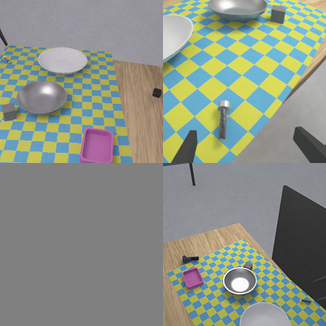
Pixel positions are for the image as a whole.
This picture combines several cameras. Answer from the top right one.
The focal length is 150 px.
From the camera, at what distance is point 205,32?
0.913 ft

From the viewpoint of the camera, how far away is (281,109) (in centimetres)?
109.6

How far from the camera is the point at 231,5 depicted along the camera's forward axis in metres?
0.345

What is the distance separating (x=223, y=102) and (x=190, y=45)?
14.3 centimetres

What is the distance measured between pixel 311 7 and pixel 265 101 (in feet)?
1.278

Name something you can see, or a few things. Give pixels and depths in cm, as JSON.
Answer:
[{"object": "bolt", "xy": [223, 110], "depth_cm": 16.3}, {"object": "block", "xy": [278, 14], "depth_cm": 29.8}]

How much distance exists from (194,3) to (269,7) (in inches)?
8.43

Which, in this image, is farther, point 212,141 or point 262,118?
point 262,118

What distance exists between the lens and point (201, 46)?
9.78 inches

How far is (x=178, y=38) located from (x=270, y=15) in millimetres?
220

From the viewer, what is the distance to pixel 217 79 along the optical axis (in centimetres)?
20.4

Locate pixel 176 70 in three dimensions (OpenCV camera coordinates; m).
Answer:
(-0.102, -0.016, 0.210)

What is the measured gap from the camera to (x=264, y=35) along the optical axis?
0.278m

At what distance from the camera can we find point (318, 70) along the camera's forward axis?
1.389 metres

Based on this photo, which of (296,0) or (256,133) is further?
(296,0)

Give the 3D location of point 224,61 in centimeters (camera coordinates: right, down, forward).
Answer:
(-3.0, -3.1, 22.7)

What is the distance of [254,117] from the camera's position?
0.563ft
